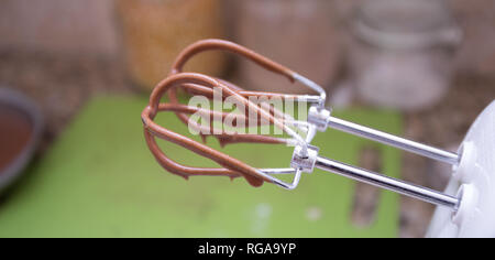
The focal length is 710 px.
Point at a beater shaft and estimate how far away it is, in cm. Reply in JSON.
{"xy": [387, 183], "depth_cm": 35.3}
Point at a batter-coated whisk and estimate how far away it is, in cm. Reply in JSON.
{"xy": [272, 119], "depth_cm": 35.3}
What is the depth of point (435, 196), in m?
0.36
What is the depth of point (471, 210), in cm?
36.2
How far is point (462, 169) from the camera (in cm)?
38.6
